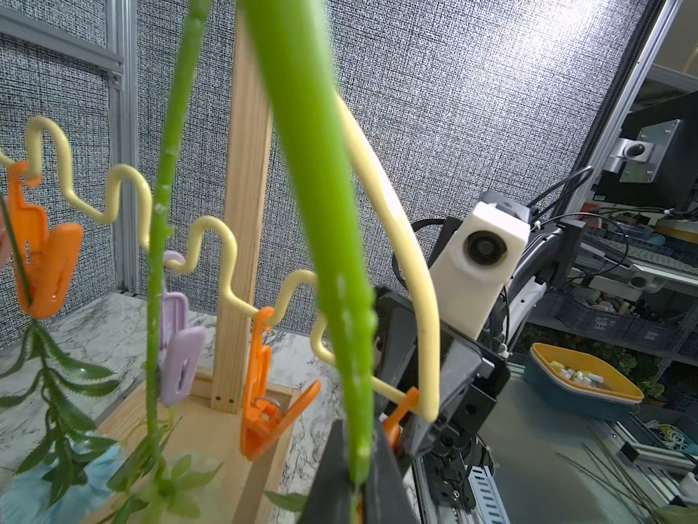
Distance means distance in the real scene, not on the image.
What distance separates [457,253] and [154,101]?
74.6 centimetres

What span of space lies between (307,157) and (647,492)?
888 millimetres

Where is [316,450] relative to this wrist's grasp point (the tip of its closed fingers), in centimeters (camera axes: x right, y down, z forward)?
(-5.3, 23.2, 37.1)

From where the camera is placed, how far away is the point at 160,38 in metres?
0.604

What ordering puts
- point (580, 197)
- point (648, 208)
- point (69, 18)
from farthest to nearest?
point (580, 197), point (648, 208), point (69, 18)

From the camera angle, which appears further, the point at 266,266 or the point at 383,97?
the point at 266,266

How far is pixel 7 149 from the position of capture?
1.512ft

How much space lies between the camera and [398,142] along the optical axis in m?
0.656

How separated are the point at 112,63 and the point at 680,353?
10.602 ft

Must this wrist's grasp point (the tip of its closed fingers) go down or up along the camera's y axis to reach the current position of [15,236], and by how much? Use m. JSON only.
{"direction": "up", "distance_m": 0.062}

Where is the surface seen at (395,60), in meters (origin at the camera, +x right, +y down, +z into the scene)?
(0.097, -0.389, 0.607)

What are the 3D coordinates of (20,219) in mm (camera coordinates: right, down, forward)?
(-135, -16, 121)

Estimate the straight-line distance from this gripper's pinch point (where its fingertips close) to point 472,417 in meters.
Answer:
0.139

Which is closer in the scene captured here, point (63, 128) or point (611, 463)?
point (63, 128)

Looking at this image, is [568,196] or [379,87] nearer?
[379,87]

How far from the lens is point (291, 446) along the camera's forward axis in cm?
46.0

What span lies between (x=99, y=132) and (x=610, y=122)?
1060mm

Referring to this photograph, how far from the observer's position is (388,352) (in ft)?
0.569

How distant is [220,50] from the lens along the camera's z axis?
0.607 m

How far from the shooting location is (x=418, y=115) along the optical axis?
0.639 meters

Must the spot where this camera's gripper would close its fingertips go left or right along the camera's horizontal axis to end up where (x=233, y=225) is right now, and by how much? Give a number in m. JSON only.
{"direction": "left", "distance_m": 0.152}

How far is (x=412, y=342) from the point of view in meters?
0.176

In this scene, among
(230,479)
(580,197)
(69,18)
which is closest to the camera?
(230,479)

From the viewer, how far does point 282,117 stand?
3.9 cm

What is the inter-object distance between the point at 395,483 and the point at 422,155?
2.220ft

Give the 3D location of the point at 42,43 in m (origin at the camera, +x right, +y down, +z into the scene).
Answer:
(-0.457, -0.305, 0.445)

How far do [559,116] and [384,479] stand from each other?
804 millimetres
